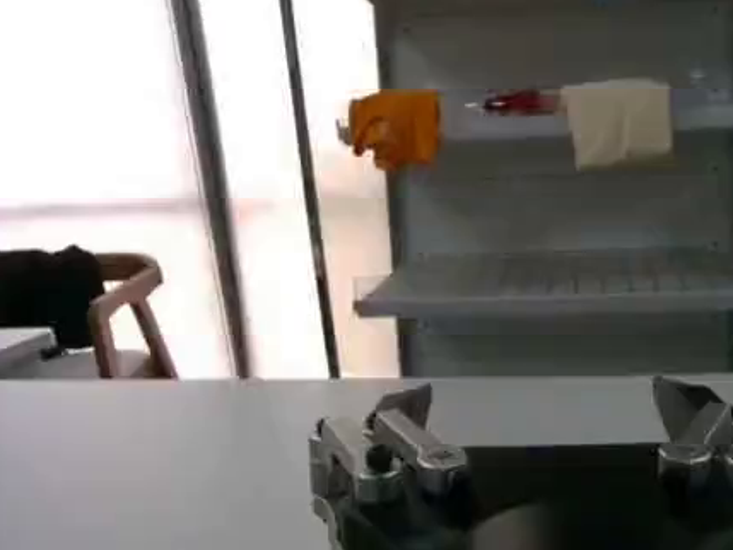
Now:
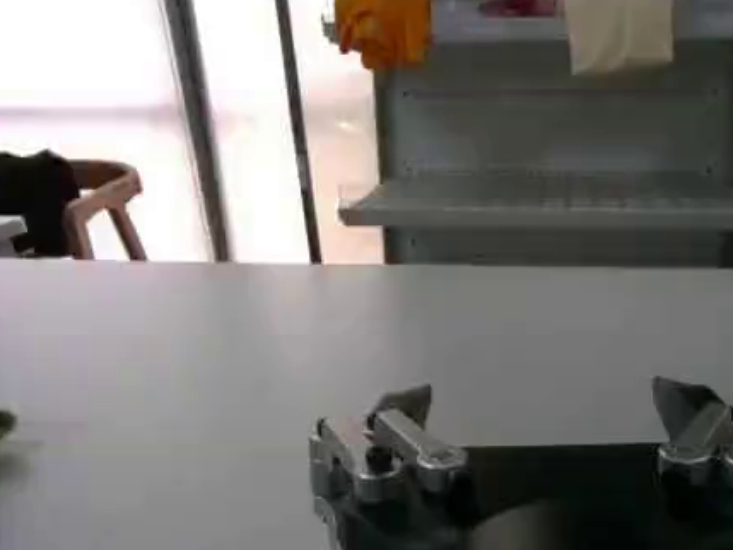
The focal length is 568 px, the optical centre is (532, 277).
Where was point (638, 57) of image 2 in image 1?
[638, 148]
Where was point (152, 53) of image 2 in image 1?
[177, 151]
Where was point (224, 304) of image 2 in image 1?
[246, 431]
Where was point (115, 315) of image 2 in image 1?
[141, 446]
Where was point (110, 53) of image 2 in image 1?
[137, 153]
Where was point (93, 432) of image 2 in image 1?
out of view
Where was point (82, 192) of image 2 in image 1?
[106, 285]
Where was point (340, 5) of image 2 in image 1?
[354, 111]
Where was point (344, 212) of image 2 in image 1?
[358, 304]
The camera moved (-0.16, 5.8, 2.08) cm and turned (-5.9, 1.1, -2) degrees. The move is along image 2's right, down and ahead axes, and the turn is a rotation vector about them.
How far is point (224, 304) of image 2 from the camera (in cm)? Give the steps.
Same point in image 1: (246, 431)
Lens distortion: small
Corrected for the turn = (246, 431) rotated by (5.9, -1.1, 2) degrees = (234, 361)
Parallax in y = 361 - 304 = 57 px
Pixels from centre = 361 - 277 = 84 px
Depth = (focal length * move down - pixels from centre * move ahead) / parallax = (568 * 5.8 - 84 * 2.08) / 57 = (3294.4 - 174.72) / 57 = 3119.68 / 57 = 54.7 cm
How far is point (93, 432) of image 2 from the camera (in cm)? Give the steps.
Same point in image 1: out of view, so can't triangulate
Depth by eye ~ 34.6 cm
